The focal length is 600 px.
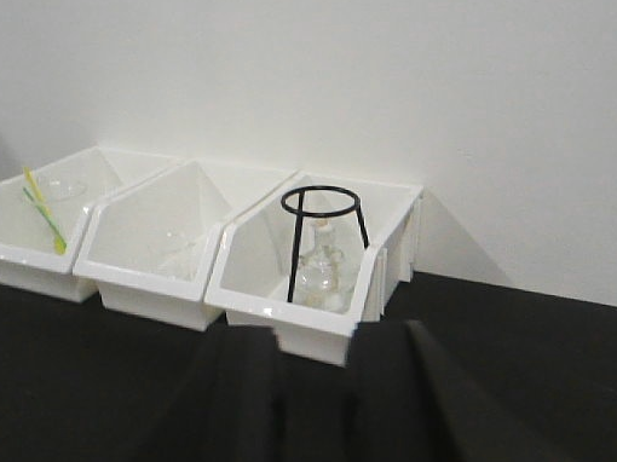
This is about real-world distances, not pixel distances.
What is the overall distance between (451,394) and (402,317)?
1.879 feet

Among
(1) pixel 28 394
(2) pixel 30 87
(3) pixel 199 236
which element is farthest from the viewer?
(2) pixel 30 87

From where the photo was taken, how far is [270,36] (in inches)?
27.42

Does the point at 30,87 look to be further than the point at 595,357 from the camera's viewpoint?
Yes

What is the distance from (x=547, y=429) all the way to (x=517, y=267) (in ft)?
0.766

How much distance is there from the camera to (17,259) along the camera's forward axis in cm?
66.3

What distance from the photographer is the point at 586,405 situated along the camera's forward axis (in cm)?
52.7

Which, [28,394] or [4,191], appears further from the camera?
[4,191]

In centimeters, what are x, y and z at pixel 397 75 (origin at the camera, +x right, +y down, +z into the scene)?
(9.9, -17.2, 65.8)

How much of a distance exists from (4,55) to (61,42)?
11.2 centimetres

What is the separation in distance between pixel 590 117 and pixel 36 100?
2.416ft

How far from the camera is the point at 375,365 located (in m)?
0.096

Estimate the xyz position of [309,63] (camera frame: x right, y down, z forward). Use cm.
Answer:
(0.1, -19.5, 69.2)

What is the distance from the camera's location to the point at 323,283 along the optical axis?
0.637 meters

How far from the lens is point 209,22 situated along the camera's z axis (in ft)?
2.359

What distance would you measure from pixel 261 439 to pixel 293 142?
67.6 cm

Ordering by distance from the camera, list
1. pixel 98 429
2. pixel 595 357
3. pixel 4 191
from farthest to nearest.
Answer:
1. pixel 4 191
2. pixel 595 357
3. pixel 98 429

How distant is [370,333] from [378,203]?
0.606 meters

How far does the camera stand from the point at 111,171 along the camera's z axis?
85.3 cm

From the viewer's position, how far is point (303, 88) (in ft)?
2.320

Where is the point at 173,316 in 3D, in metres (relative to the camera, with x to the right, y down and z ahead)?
(-0.140, 0.089, 0.631)

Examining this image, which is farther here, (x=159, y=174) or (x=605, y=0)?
(x=159, y=174)

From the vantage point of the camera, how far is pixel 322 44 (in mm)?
676
